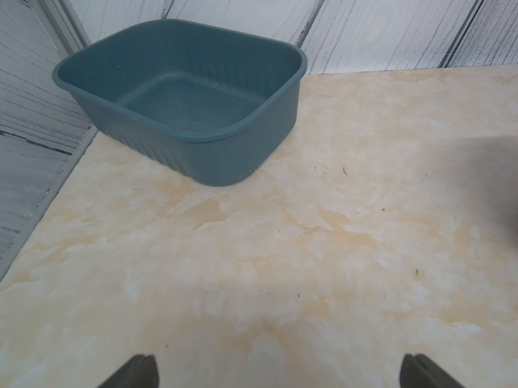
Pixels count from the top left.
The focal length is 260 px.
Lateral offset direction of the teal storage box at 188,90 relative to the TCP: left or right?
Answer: left
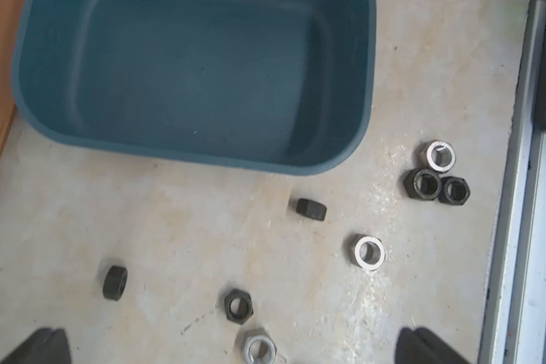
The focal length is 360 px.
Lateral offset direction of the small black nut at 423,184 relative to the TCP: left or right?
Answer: right
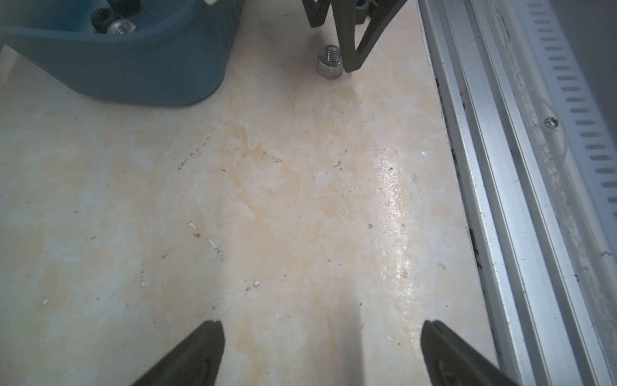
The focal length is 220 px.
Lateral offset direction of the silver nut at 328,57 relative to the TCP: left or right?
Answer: right
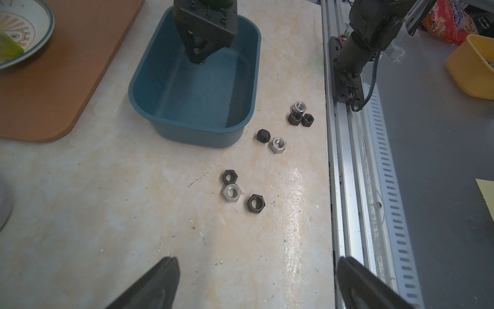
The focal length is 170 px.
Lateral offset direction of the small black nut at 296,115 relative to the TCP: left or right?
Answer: right
